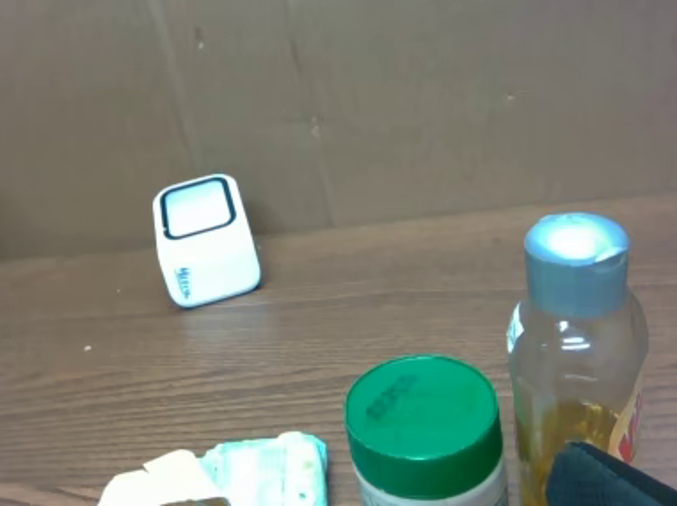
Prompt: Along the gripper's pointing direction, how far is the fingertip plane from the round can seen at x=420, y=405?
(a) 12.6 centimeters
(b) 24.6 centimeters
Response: a

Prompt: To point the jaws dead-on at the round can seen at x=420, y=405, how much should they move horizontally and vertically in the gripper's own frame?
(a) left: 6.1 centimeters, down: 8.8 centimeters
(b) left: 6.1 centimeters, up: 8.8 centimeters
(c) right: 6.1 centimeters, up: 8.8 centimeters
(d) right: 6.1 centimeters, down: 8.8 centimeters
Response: d

